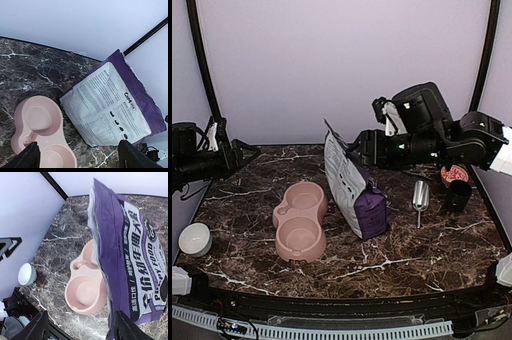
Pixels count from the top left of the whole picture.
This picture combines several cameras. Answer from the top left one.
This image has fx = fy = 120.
Find the distance between the bag at (x=115, y=101) and the camera. Report lengths in millimeters. Answer in JSON.

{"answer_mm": 318}

Find the distance between point (x=156, y=151) and the camera. Report lengths in millimeters. Answer in JSON.

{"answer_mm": 526}

Find the distance between point (x=105, y=51) and the camera. Report lengths in millimeters. Answer in JSON.

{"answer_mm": 860}

Find the distance between point (x=17, y=130) and the camera. Report lengths in millimeters. Answer in JSON.

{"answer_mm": 290}

